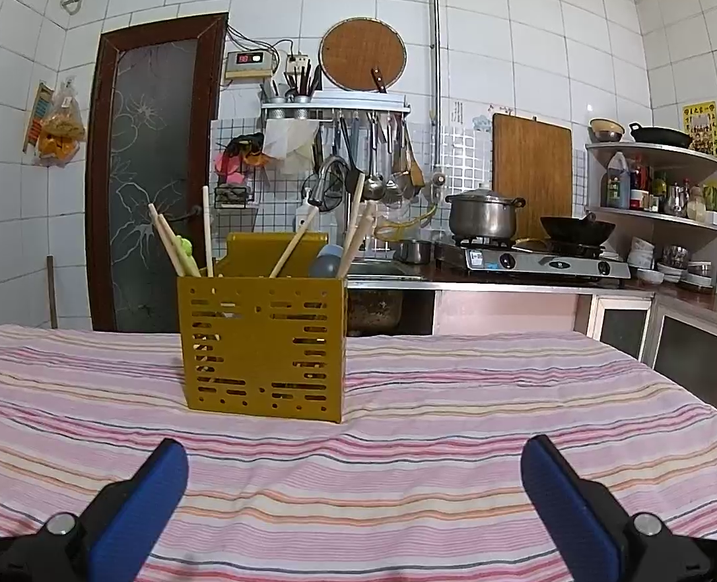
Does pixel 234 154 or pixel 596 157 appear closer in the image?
pixel 234 154

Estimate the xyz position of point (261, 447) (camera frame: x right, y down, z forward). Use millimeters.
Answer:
(-76, 122, 296)

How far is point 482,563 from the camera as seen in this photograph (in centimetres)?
18.0

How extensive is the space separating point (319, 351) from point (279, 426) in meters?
0.074

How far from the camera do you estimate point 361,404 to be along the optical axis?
381 millimetres

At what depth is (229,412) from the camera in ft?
1.177

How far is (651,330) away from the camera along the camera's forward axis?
1.262m

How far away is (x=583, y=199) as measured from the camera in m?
1.771

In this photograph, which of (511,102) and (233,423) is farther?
(511,102)

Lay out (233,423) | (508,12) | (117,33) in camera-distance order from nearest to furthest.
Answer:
1. (233,423)
2. (117,33)
3. (508,12)

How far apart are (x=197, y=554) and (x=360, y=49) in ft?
5.922

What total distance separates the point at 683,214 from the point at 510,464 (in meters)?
1.828

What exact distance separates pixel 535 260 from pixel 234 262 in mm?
1114

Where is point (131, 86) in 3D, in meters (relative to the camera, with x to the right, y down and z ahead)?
(-1.029, -0.965, 1.488)

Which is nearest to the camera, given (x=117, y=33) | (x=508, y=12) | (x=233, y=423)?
(x=233, y=423)

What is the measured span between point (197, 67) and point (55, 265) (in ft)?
3.739

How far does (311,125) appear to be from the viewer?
1.464 metres

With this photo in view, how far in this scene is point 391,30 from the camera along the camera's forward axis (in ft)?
5.014

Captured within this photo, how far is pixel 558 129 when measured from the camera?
1680 mm

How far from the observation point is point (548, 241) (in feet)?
5.245

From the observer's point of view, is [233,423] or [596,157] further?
[596,157]

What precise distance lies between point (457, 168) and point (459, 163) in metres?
0.025

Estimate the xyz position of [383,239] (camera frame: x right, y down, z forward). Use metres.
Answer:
(0.103, -0.211, 1.642)
